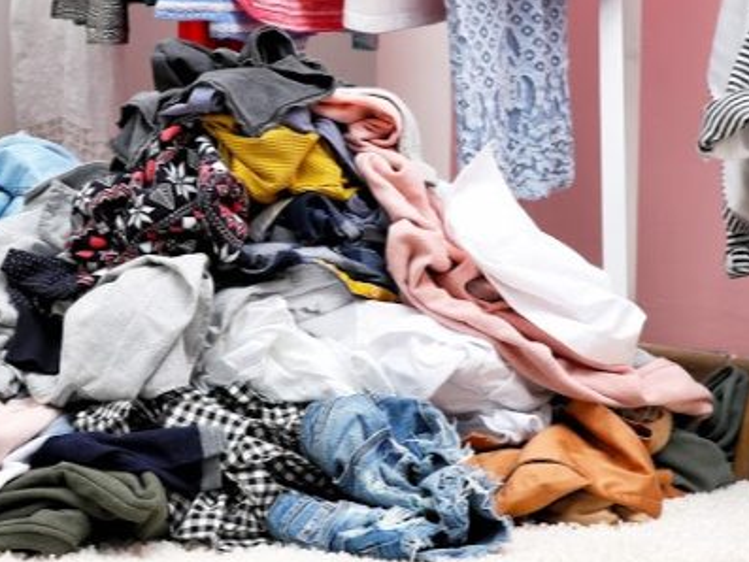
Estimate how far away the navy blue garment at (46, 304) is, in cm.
252.3
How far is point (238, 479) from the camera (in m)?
2.34
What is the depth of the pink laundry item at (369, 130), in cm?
269.7
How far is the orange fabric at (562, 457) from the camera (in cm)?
242.4
